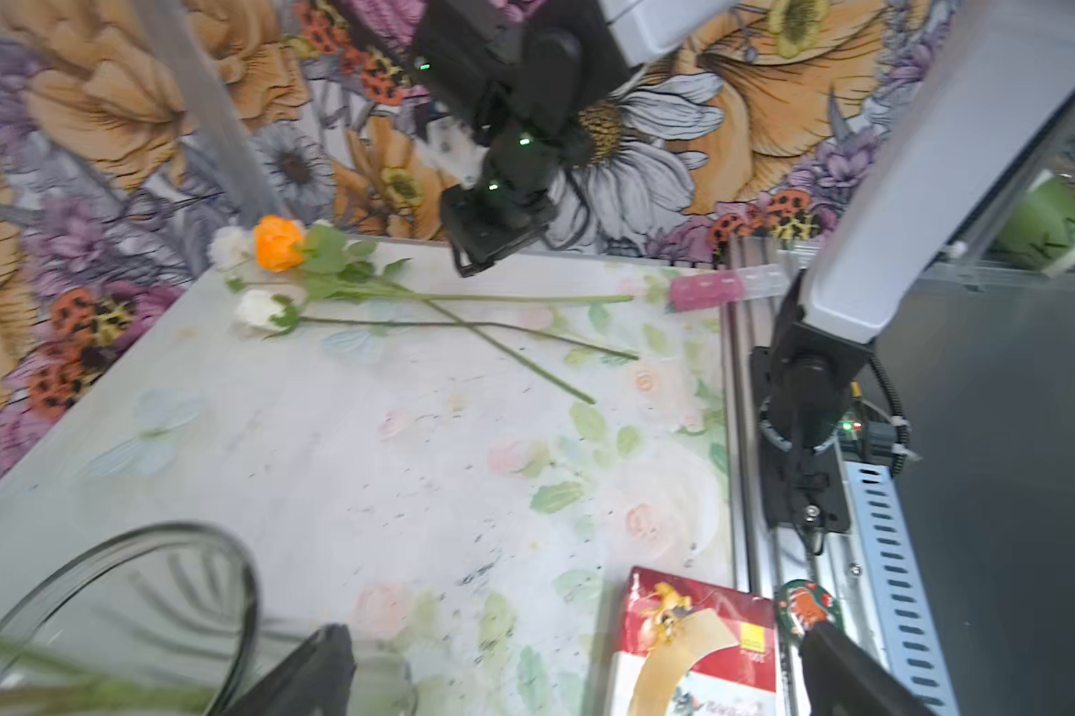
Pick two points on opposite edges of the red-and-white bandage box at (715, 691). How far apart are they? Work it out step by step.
Real span ≈ 10.8 cm
Opposite edges: (609, 691), (778, 691)
Span in pixels = 778 − 609 = 169 px
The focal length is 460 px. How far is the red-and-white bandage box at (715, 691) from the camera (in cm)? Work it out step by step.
Distance = focal length × real span / span in pixels = 460 × 10.8 / 169 = 29.4 cm
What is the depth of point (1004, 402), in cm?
48.2
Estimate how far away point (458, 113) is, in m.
0.345
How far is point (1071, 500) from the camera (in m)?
0.414
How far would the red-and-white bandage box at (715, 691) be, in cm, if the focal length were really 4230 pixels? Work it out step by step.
Distance = focal length × real span / span in pixels = 4230 × 10.8 / 169 = 270.3 cm
